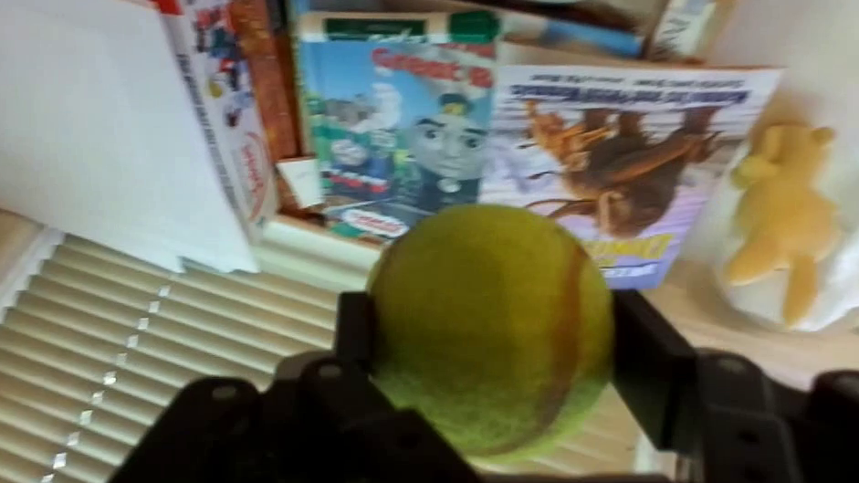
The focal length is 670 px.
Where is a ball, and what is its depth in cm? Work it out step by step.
Pixel: (491, 329)
Edges: (388, 247), (593, 403)
Size in pixels = sqrt((593 - 388)**2 + (403 - 247)**2) = 258 px
Actual size ~ 5.7 cm
Distance = focal length * actual size / size in pixels = 670 * 5.7 / 258 = 14.8 cm
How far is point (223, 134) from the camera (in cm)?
49.2
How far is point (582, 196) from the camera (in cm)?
45.5
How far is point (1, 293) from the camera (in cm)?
65.0
